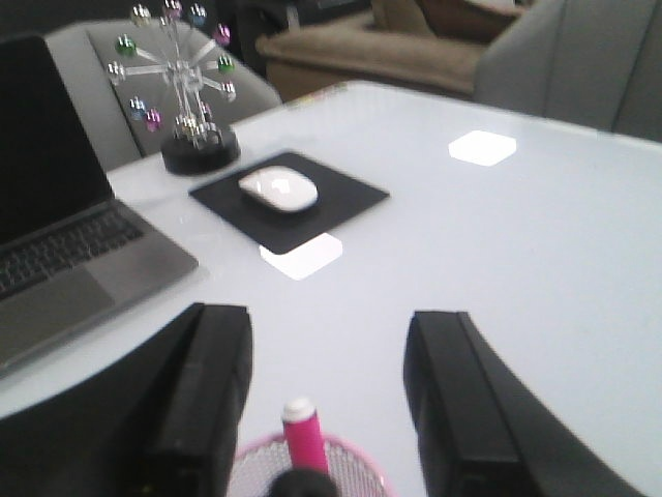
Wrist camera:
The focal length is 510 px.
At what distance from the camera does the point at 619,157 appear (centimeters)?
61.7 cm
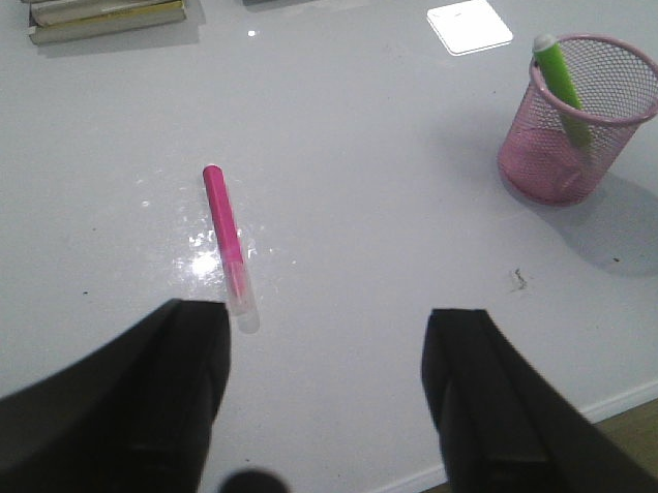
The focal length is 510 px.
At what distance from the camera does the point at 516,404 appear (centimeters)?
8.4 cm
